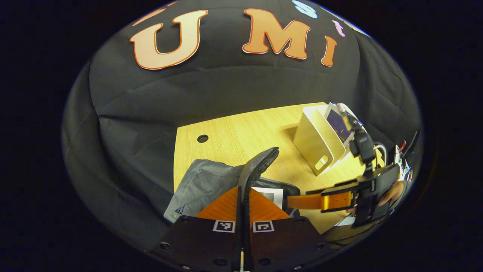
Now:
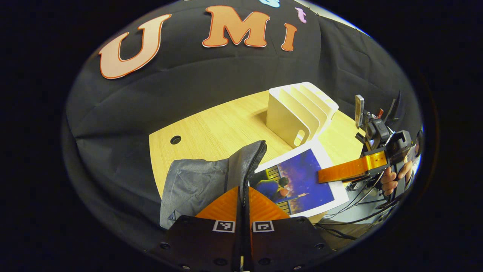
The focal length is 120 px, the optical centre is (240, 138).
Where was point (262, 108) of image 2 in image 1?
[292, 123]
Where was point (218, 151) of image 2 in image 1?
[241, 159]
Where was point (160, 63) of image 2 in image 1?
[198, 62]
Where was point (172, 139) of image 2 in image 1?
[199, 137]
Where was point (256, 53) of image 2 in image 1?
[295, 65]
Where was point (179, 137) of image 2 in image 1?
[206, 137]
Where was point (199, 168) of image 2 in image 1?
[218, 170]
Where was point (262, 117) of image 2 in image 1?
[291, 133]
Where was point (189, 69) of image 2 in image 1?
[228, 73]
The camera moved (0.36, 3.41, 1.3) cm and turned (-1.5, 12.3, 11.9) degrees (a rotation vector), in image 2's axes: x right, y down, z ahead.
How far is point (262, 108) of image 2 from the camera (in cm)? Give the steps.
Match in image 1: (292, 123)
Lens distortion: too large to triangulate
Depth ≈ 72.8 cm
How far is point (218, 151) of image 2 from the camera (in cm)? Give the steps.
Match in image 1: (241, 159)
Lens distortion: small
Corrected for the turn = (241, 159) rotated by (1.5, -12.3, -11.9) degrees = (219, 158)
Parallax in y = 158 - 151 = 7 px, too small to triangulate
Depth ≈ 49.6 cm
